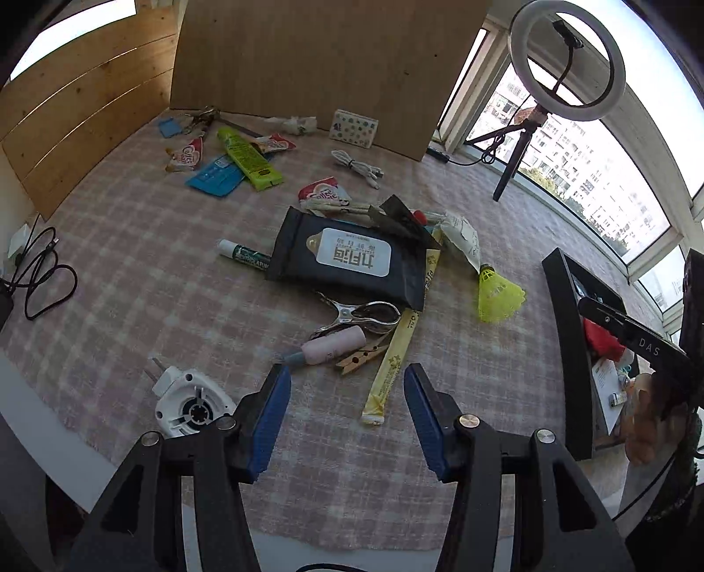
Operator: Please, the length of the black wipes pack at (352,260)?
A) 48 cm B) 15 cm C) 26 cm
Robot: B)
Operator: quick check: the white plug adapter at (189,403) or the pink bottle at (334,346) closer to cam?
A) the pink bottle B) the white plug adapter
Robot: B)
Operator: Using depth, how far is the long yellow sachet at (396,352) from the black wipes pack at (352,260)?
A) 22 cm B) 14 cm C) 33 cm D) 9 cm
Robot: D)
Operator: Please tell me whether the green tube at (248,159) or the metal clip at (364,312) is farther from the camera.
A) the metal clip B) the green tube
Robot: B)
Operator: Say how far the wooden clothespin at (362,354) is from the green tube at (248,159).
A) 19 cm B) 45 cm C) 29 cm
Robot: C)
